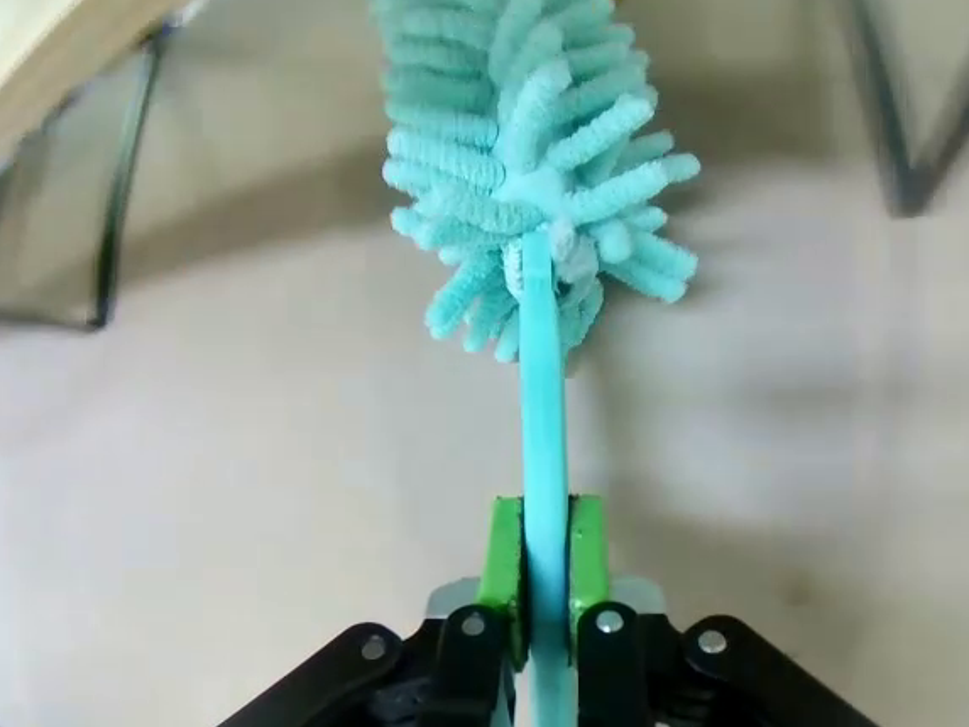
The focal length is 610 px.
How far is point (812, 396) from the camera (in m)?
0.169
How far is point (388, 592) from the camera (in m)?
0.220
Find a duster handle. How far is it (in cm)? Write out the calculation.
Location: (545, 431)
Opposite edges: (522, 506), (569, 504)
Size in pixels = √((569 − 522)² + (506 − 504)²) = 47 px
Physical size ≈ 1.0 cm
Distance = focal length × physical size ÷ size in pixels = 610 × 1.0 ÷ 47 = 13.0 cm
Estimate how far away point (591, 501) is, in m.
0.137
